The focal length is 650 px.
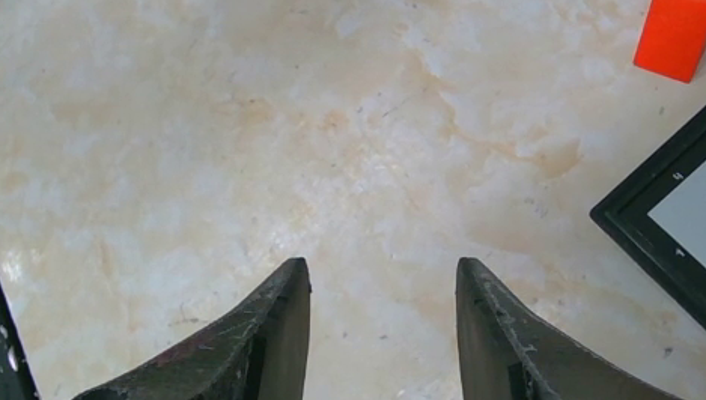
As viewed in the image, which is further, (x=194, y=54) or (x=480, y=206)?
(x=194, y=54)

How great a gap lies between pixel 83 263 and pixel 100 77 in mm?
116

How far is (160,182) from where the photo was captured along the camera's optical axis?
35.9cm

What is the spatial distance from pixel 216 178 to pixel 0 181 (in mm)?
156

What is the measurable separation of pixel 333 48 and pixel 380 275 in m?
0.12

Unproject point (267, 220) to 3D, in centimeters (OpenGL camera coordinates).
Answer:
(-4.1, -1.0, -32.4)

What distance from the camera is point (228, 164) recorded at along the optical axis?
1.129ft

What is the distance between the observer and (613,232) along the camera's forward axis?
23.7cm

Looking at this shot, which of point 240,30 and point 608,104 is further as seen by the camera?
point 240,30

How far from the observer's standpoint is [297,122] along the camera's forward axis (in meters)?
0.34

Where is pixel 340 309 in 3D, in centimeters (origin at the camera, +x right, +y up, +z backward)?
(-0.5, -4.9, -29.5)

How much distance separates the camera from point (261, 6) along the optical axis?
1.209 ft

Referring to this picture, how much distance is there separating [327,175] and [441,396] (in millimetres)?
117

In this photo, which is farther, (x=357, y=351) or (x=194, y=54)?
(x=194, y=54)

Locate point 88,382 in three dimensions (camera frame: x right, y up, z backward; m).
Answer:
(-0.132, -0.092, -0.338)

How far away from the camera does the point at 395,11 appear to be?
0.33 meters

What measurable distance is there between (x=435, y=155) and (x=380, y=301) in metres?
0.07

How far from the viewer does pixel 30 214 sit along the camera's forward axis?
0.39 m

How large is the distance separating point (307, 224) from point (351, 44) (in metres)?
0.10

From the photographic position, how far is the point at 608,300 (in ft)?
0.82

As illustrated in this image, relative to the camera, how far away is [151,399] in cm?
7.4

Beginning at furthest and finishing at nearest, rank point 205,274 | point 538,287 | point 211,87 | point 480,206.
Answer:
point 211,87 → point 205,274 → point 480,206 → point 538,287

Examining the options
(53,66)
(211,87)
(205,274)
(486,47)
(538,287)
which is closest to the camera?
(538,287)
